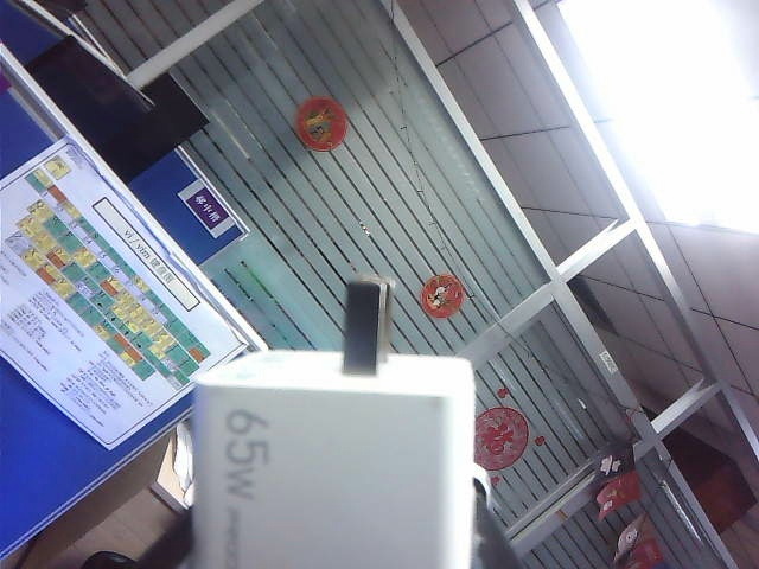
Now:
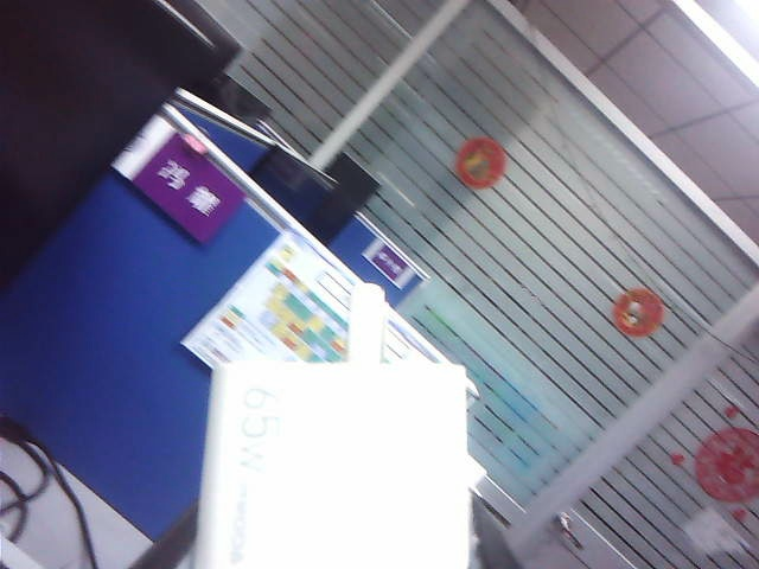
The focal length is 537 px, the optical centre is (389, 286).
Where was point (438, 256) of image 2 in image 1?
[264, 213]
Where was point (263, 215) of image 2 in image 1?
[32, 114]
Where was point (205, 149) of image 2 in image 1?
out of view
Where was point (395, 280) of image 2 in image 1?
[212, 229]
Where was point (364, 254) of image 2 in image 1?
[180, 194]
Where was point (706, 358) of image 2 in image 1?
[490, 344]
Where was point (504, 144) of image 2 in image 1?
[348, 110]
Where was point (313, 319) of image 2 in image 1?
[81, 251]
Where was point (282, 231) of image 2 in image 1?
[55, 140]
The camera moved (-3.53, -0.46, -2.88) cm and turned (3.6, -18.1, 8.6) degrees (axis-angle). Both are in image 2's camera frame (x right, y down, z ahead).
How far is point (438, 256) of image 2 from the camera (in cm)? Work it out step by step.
Match in image 1: (264, 213)
Lens distortion: small
With the camera's turn undone = (264, 213) rotated by (-3.6, 18.1, -8.6) degrees = (429, 255)
Disparity in x = 429 − 438 = -9 px, too small to triangulate
Estimated depth ≈ 188.0 cm
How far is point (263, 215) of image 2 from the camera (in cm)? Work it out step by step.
Match in image 1: (32, 114)
Lens distortion: small
With the camera's turn undone = (32, 114) rotated by (-3.6, 18.1, -8.6) degrees = (227, 207)
Disparity in x = 227 − 263 = -36 px
Pixels from centre = 227 − 389 = -162 px
Depth = (focal length × move right − pixels from centre × move ahead) ÷ disparity = (537 × (-3.53) − (-162) × (-2.88)) ÷ (-36) = (-1895.61 − 466.56) ÷ (-36) = -2362.17 ÷ (-36) = 65.6 cm
